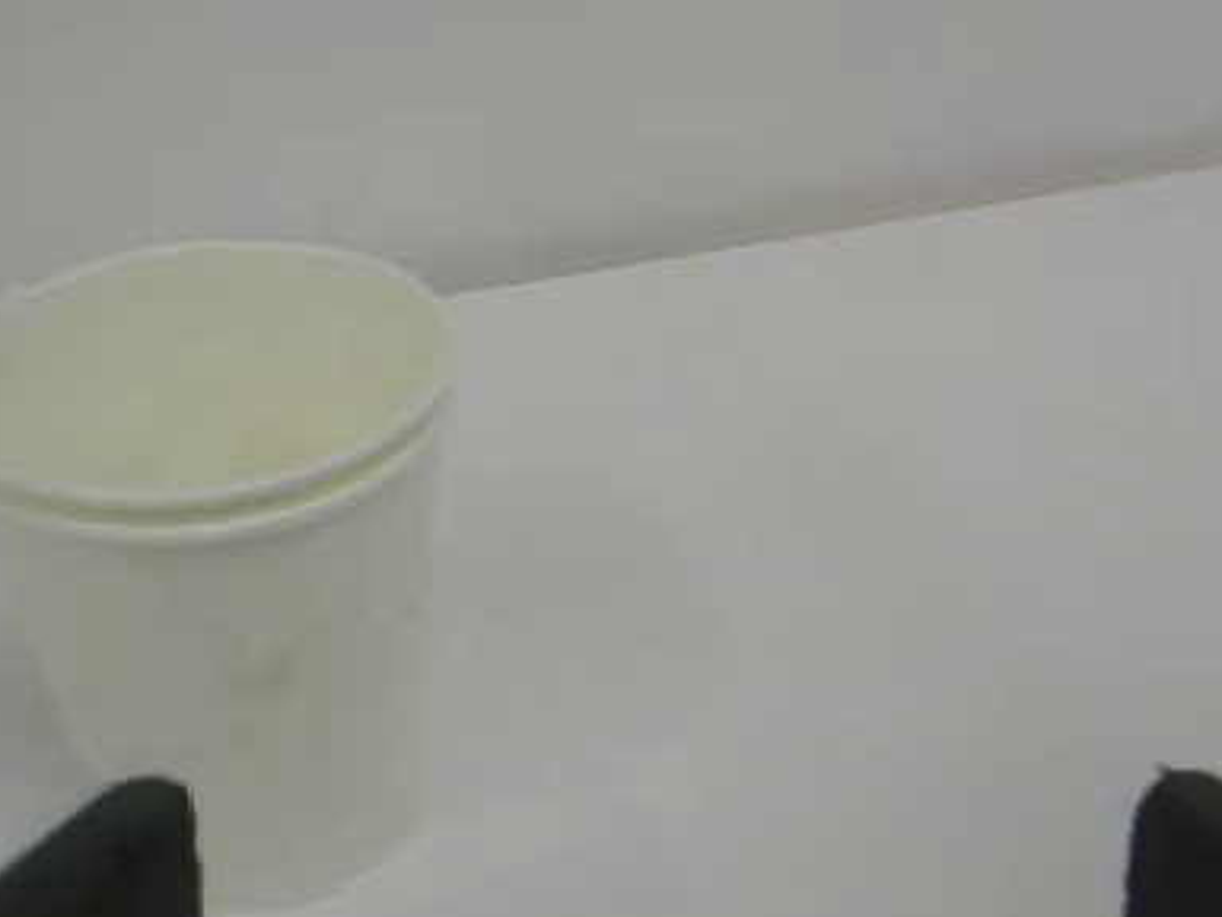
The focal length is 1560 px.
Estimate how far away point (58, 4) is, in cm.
37.1
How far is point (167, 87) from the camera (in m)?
0.391
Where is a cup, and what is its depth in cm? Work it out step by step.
Pixel: (208, 568)
Endpoints: (1, 564), (427, 585)
Span in the image = sqrt((427 - 1)^2 + (585 - 564)^2) = 427 px
Physical span ≈ 5.8 cm
Depth = focal length * physical span / span in the image = 1560 * 5.8 / 427 = 21.2 cm
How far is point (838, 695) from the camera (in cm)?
29.2
